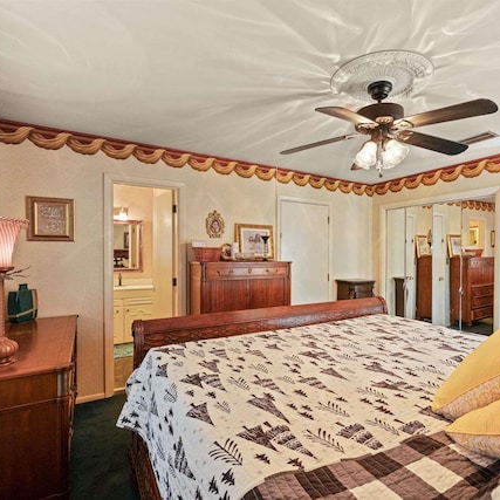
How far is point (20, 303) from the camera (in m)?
2.71
